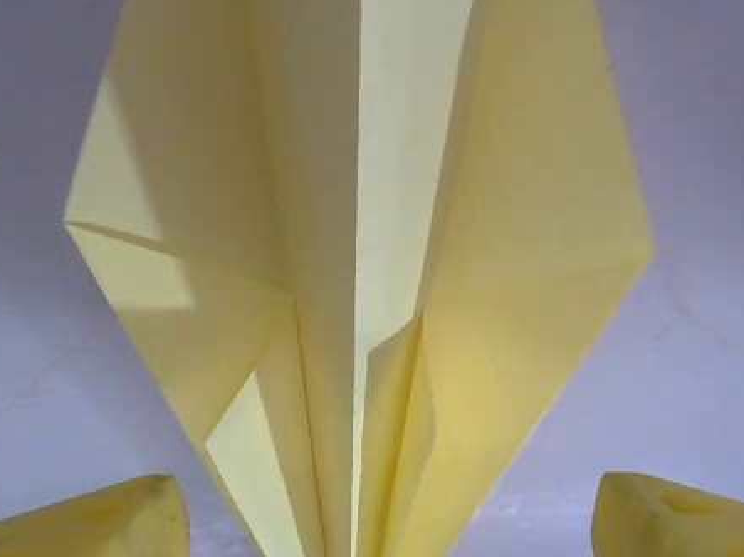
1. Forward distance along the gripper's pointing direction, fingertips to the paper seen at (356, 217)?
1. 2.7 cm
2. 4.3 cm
2
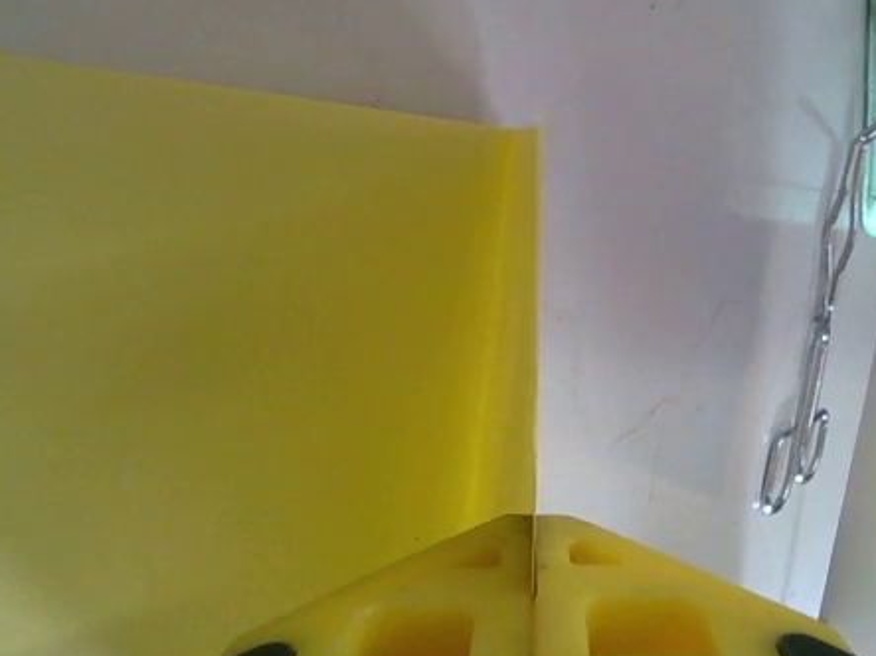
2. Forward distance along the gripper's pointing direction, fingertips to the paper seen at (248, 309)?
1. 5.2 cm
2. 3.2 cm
2
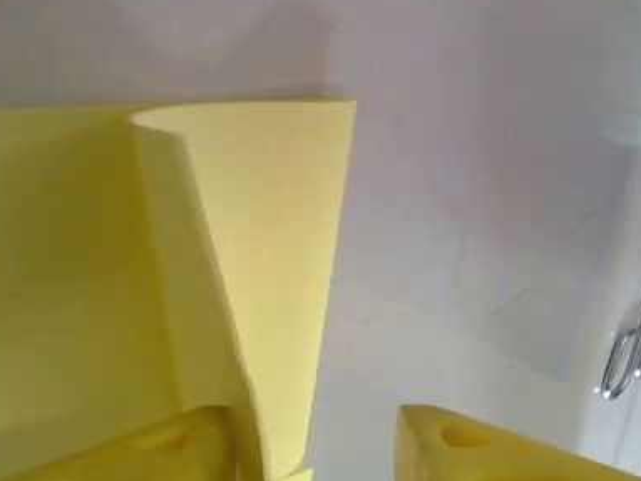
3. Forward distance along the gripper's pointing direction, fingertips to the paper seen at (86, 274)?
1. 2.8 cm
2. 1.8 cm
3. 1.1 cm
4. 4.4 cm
1
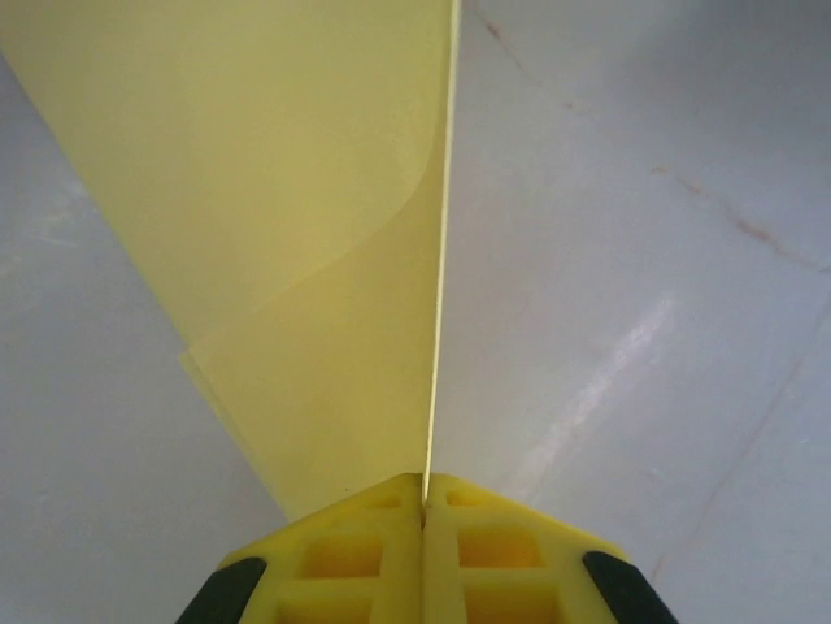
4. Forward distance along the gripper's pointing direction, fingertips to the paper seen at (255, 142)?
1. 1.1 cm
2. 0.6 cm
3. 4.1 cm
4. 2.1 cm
3
